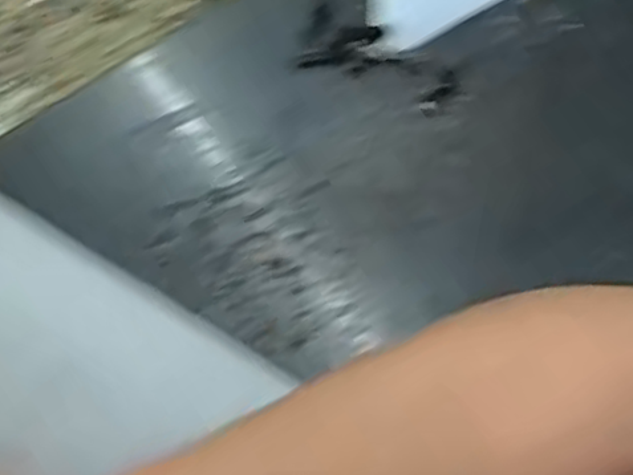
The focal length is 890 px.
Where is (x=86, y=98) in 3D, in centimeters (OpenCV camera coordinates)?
(-12.3, -7.4, 46.8)

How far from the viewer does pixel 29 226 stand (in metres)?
0.399

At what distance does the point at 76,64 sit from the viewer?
47.8 cm

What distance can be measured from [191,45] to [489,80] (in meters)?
0.158

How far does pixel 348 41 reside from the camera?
45.3 cm

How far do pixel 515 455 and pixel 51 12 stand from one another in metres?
0.349

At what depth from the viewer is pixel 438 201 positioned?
16.99 inches

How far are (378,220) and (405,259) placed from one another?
0.022 meters

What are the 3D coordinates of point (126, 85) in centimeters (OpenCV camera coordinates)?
(-10.1, -8.1, 46.7)

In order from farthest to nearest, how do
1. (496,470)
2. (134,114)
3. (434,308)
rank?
1. (134,114)
2. (434,308)
3. (496,470)

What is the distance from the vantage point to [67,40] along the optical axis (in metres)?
0.483

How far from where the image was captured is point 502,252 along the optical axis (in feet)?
1.405

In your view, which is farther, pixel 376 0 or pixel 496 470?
pixel 376 0

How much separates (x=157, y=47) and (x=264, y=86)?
0.068 m

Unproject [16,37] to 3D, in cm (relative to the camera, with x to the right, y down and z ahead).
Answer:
(-16.7, -11.1, 48.4)

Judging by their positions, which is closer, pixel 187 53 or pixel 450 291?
pixel 450 291

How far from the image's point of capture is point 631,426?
11.13 inches

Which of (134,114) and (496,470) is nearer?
(496,470)

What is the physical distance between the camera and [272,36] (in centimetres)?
45.4

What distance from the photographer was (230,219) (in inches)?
17.03

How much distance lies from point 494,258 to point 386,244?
52 millimetres

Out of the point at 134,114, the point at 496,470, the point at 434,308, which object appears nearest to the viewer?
the point at 496,470

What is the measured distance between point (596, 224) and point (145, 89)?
0.786 feet
